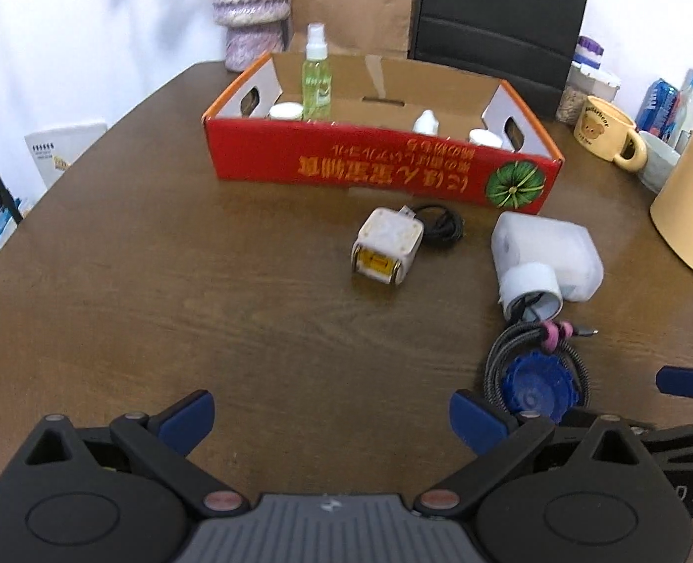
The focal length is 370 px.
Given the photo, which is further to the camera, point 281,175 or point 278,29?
point 278,29

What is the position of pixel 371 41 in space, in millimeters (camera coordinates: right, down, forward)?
(45, -405, 527)

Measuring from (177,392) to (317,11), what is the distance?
617 millimetres

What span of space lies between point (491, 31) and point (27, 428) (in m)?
0.719

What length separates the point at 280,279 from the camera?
0.882 ft

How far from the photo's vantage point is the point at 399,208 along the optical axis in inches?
12.95

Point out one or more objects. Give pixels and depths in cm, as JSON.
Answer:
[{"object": "red cardboard box", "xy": [385, 167], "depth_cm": 31.7}, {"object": "green spray bottle", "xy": [315, 78], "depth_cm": 36.4}, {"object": "white plastic case", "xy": [548, 254], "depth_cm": 25.1}, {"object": "white cube charger", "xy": [387, 254], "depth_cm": 24.9}, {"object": "blue cap", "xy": [536, 387], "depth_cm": 21.2}]

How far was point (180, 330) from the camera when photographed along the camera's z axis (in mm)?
236

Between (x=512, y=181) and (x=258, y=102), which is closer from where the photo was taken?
(x=512, y=181)

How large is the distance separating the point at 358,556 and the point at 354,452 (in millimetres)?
160

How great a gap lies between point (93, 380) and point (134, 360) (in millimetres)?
36

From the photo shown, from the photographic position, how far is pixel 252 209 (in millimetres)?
318

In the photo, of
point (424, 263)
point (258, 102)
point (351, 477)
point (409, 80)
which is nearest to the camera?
point (351, 477)

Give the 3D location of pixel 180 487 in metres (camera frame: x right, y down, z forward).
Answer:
(-0.032, 0.040, 0.058)

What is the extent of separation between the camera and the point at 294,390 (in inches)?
8.49

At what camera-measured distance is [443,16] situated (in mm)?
443

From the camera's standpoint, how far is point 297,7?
513 mm

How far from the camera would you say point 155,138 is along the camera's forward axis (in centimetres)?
40.7
